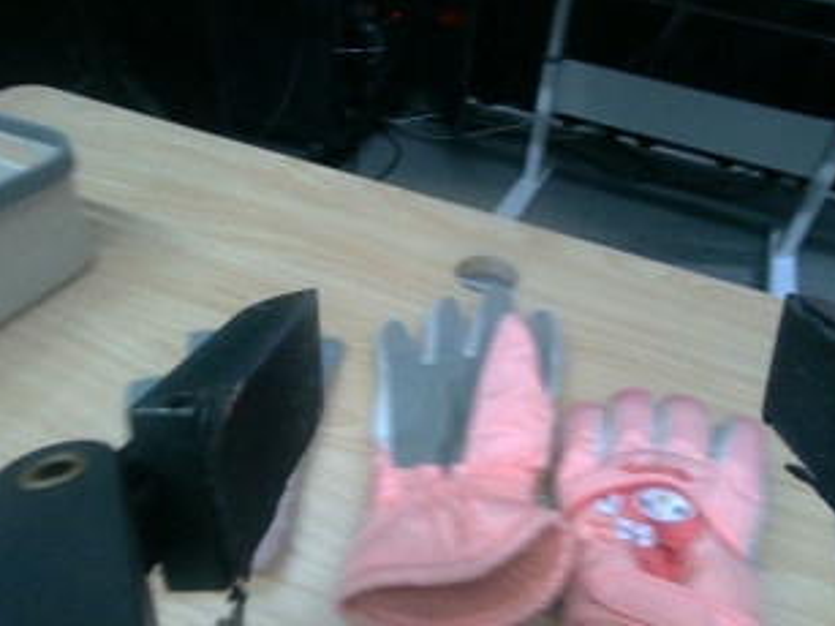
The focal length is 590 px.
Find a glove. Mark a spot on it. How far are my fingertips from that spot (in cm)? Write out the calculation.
Where the fingertips would meet: at (532, 333), depth ≈ 11.2 cm
Glove: at (662, 491), depth ≈ 27.4 cm
Ahead = object depth - fingertip depth = 27.4 - 11.2 = 16.2 cm
Right of the fingertips ≈ 7.3 cm
Down from the fingertips ≈ 8.3 cm
Straight-line distance = √(ahead² + right² + down²) = √(16.2² + 7.3² + 8.3²) = 19.6 cm
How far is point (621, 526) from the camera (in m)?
0.27
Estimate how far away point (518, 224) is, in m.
0.53
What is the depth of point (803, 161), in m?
1.52
